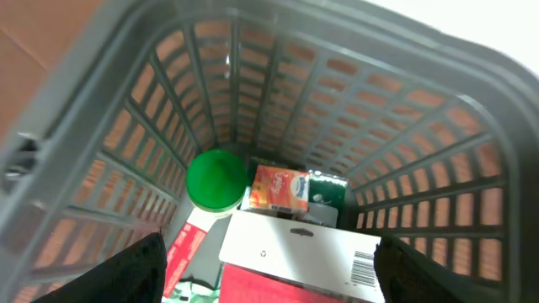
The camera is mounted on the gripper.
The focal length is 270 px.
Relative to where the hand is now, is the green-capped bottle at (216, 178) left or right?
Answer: Should be left.
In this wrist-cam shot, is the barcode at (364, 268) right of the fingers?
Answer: Yep
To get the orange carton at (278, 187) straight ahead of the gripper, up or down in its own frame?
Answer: The gripper should go down.
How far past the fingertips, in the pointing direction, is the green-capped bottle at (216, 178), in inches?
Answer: 6.8 inches in the pointing direction.
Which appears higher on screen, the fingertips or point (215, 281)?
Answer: In the image, the fingertips appear higher than point (215, 281).
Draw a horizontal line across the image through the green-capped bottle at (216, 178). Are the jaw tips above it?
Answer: Nope.
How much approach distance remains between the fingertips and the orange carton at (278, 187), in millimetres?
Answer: 212 millimetres or so.
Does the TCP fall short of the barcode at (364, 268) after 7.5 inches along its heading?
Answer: Nope
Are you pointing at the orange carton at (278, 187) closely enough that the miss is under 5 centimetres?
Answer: Nope
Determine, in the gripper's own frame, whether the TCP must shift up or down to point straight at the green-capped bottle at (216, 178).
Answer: Move down.
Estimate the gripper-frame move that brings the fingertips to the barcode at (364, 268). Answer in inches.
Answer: It's 3.7 inches to the right, 6.2 inches down and 4.8 inches forward.
